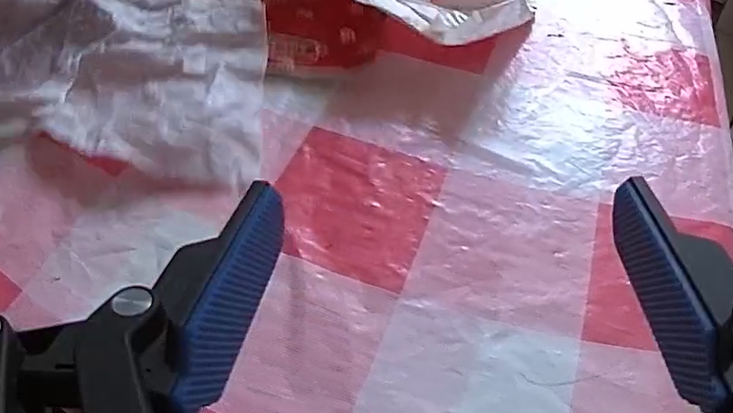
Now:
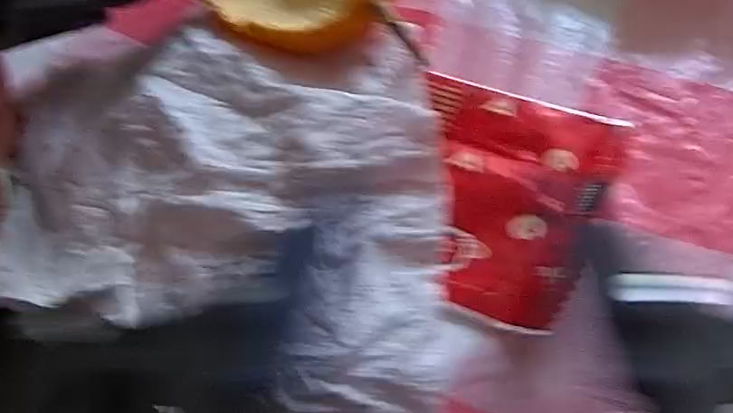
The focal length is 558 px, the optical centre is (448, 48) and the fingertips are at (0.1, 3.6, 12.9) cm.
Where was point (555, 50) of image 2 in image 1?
[275, 117]
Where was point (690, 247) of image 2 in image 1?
[355, 282]
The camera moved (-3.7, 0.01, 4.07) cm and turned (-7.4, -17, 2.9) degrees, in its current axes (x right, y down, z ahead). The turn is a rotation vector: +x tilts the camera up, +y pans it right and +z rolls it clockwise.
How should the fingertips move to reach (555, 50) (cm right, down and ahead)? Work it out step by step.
In image 1: (275, 117)
Lens distortion: too large to triangulate
Depth: about 17.8 cm
Right of the camera = (x - centre x) * depth / focal length = (555 - 448) * 17.8 / 558 = 3.4 cm
Down from the camera = (y - centre y) * depth / focal length = (50 - 48) * 17.8 / 558 = 0.1 cm
From the fingertips = (right, down, depth) - fingertips = (3.4, 0.1, 17.8) - (0.1, 3.6, 12.9) = (3.3, -3.5, 4.9) cm
If I closed now, would that point be between the fingertips? no
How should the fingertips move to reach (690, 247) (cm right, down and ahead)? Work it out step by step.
In image 1: (355, 282)
Lens distortion: too large to triangulate
Depth: about 12.2 cm
Right of the camera: about 5.9 cm
Down from the camera: about 4.9 cm
From the fingertips = (right, down, depth) - fingertips = (5.9, 4.9, 12.2) - (0.1, 3.6, 12.9) = (5.8, 1.3, -0.7) cm
If I closed now, would that point be between the fingertips? no
